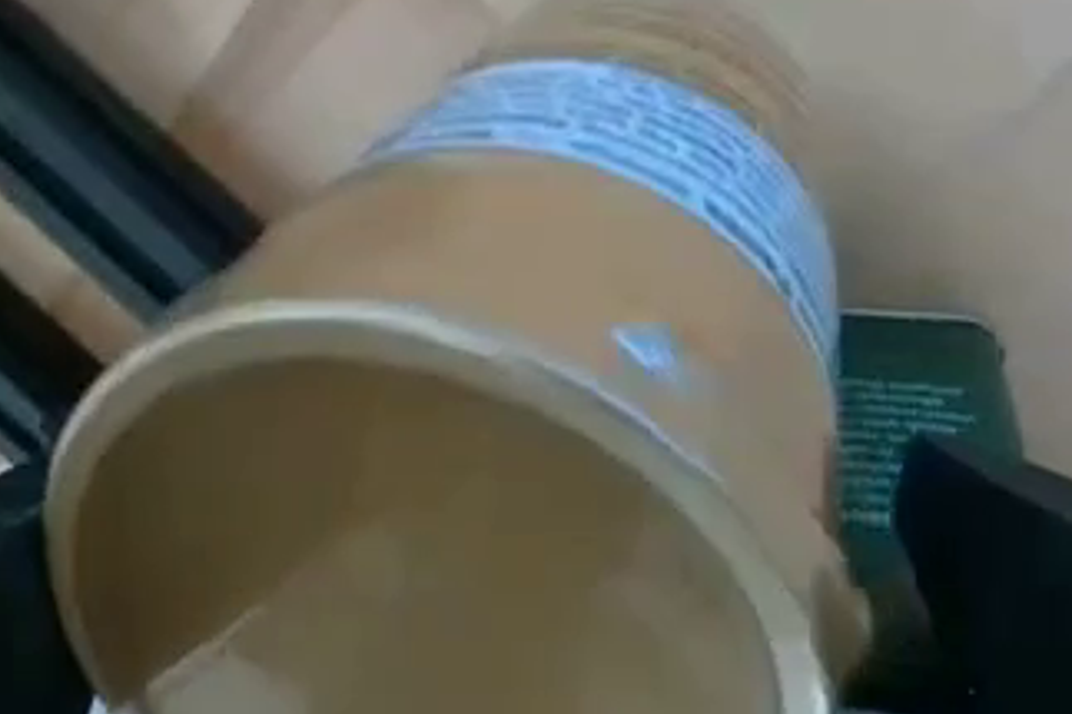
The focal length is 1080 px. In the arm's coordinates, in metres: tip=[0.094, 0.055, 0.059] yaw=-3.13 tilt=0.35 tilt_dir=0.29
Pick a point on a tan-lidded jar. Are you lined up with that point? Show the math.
Tan-lidded jar: pixel (462, 609)
Going straight down, the gripper lands at: (617, 211)
Gap right in the image ≈ 0.002 m
Gap up in the image ≈ 0.000 m
Image right, in the arm's axes = (cos(yaw), sin(yaw)) = (cos(-3.13), sin(-3.13)) = (-1.000, -0.012)
Image up, in the arm's axes = (-sin(yaw), cos(yaw)) = (0.012, -1.000)
Move = gap right × image right + gap up × image up = 0.002 × (-1.000, -0.012) + 0.000 × (0.012, -1.000) = (-0.002, 0.000) m
Goal = tip + move = (0.094, 0.055) + (-0.002, 0.000) = (0.092, 0.055) m
Distance to move = √((-0.002)² + 0.000²) = 0.002 m
Lined up (within 0.02 m)? 0.002 < 0.02, so yes
